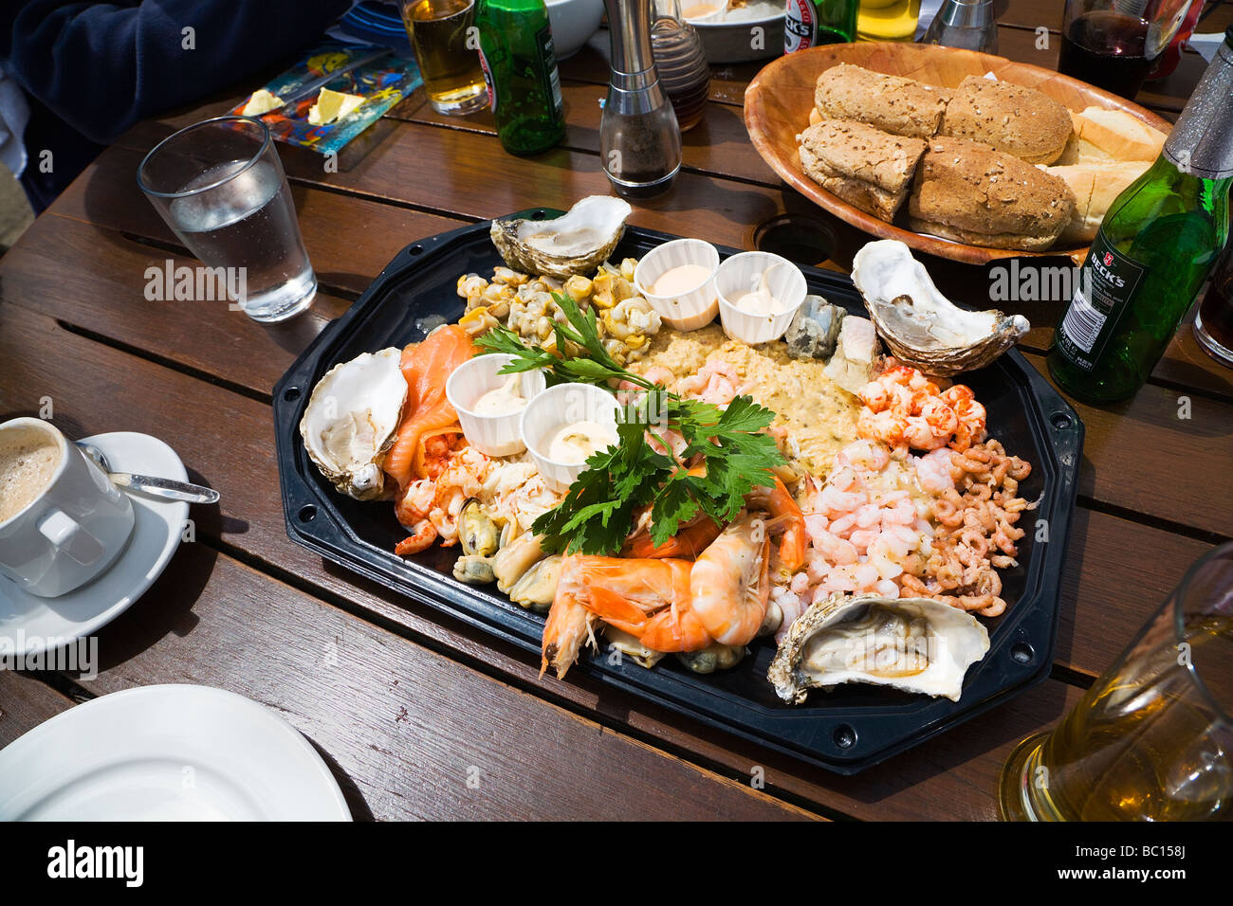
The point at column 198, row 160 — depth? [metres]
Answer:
around 0.547 m
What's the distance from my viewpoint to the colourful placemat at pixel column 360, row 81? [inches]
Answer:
around 28.5 in
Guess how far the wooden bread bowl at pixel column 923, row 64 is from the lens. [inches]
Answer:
around 22.4 in
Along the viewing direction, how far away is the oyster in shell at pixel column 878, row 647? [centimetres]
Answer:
around 36.5 cm
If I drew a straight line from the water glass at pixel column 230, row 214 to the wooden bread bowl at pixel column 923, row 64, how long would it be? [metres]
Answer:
around 0.450 m
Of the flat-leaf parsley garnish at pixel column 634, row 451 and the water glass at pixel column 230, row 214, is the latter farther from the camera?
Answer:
yes
